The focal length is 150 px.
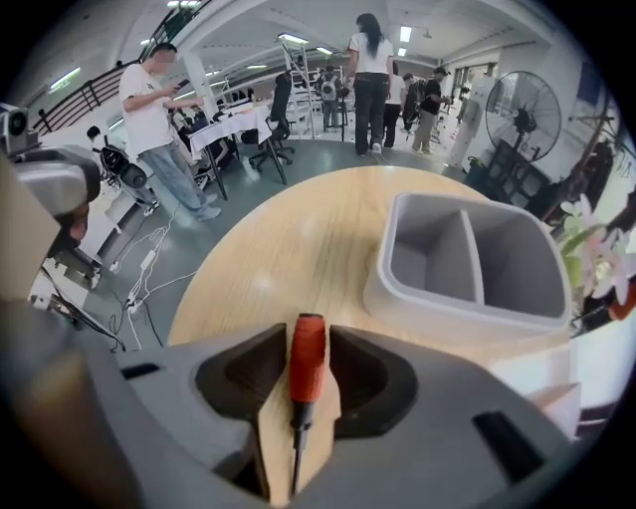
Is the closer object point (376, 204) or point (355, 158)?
point (376, 204)

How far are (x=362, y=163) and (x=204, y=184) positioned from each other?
2086mm

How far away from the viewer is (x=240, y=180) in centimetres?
164.4

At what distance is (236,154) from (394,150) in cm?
252.8

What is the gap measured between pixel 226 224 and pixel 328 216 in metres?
1.387

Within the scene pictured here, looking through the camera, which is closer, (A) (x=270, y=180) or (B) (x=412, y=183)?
(B) (x=412, y=183)

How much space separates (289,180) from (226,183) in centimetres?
89.4

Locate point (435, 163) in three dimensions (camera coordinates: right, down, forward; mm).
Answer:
(1756, -1333, 1718)

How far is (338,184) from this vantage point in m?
0.214

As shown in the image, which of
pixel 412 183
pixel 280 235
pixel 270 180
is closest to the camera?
pixel 280 235

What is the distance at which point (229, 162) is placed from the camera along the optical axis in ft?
6.657

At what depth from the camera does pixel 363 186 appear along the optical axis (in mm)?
211

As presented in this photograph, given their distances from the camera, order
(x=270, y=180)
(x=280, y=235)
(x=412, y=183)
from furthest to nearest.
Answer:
(x=270, y=180)
(x=412, y=183)
(x=280, y=235)

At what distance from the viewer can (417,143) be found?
7.162 feet

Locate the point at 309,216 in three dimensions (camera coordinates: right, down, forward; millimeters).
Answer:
(-11, -49, 189)

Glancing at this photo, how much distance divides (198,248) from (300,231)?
1437 millimetres

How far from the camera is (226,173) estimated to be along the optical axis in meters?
1.828

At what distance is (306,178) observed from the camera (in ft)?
4.970

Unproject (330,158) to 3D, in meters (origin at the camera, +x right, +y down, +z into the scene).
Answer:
(0.178, -1.246, 1.763)

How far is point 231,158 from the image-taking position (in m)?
2.018

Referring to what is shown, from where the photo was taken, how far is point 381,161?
1674mm

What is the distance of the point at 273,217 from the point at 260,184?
5.392 ft
